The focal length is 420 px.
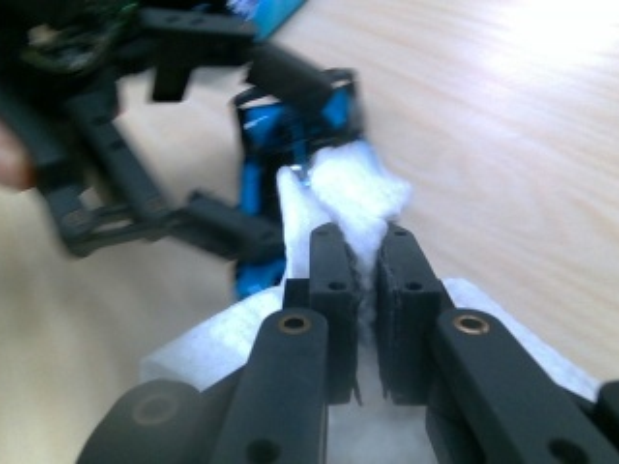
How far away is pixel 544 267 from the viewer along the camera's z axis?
0.16 metres

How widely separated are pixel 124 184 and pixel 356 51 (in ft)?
0.73

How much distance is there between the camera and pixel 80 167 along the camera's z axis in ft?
0.43

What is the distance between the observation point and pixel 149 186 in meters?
0.13

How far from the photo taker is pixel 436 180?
204 mm

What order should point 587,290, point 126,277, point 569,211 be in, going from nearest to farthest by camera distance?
1. point 587,290
2. point 569,211
3. point 126,277

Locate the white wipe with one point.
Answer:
[349,194]

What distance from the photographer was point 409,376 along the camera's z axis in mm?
71

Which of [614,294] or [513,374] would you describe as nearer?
[513,374]

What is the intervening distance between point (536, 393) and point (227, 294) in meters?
0.15

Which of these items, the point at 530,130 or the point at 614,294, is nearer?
the point at 614,294

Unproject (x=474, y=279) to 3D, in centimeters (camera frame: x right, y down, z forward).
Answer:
(6.6, 1.9, 16.6)

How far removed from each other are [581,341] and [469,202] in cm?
7.4

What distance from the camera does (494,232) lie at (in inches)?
7.00

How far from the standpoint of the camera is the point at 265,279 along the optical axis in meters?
0.15

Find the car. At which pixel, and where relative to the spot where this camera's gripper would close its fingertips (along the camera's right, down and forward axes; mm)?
[294,145], offset (-19, -47, 87)

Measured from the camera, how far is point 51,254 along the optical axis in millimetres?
230

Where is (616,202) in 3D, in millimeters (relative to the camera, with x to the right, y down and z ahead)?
(131, -13, 174)

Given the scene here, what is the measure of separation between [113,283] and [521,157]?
208mm
